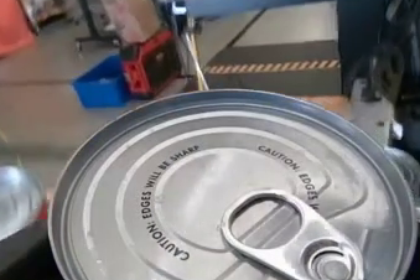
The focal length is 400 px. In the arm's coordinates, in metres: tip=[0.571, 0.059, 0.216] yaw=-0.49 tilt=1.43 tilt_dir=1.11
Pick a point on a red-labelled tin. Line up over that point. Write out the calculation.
Red-labelled tin: at (232, 223)
Where the gripper would land: (226, 228)
Gap right in the picture ≈ 0.002 m
Gap up in the picture ≈ -0.010 m
Picture right, in the arm's axes = (cos(yaw), sin(yaw)) = (cos(-0.49), sin(-0.49)) = (0.882, -0.471)
Picture up, in the arm's axes = (-sin(yaw), cos(yaw)) = (0.471, 0.882)
Move = gap right · picture right + gap up · picture up = 0.002 · (0.882, -0.471) + (-0.010) · (0.471, 0.882) = (-0.003, -0.010) m
New position = tip + move = (0.571, 0.059) + (-0.003, -0.010) = (0.568, 0.049) m
Distance to move = √((-0.003)² + (-0.010)²) = 0.010 m
Lined up to begin with (within 0.02 m)? 0.010 < 0.02, so yes
